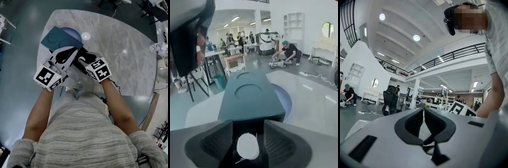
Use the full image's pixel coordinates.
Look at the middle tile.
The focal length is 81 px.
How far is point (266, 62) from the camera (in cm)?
319.1
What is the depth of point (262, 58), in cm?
381.4
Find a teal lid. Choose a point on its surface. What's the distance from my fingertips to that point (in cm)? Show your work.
Where the fingertips would meet: at (244, 119), depth ≈ 10.7 cm
Teal lid: at (252, 96), depth ≈ 21.8 cm
Forward = object depth − fingertip depth = 21.8 − 10.7 = 11.1 cm
Right of the fingertips ≈ 1.3 cm
Down from the fingertips ≈ -1.2 cm
Distance = √(forward² + right² + down²) = √(11.1² + 1.3² + (-1.2)²) = 11.2 cm
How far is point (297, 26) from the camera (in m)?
3.016
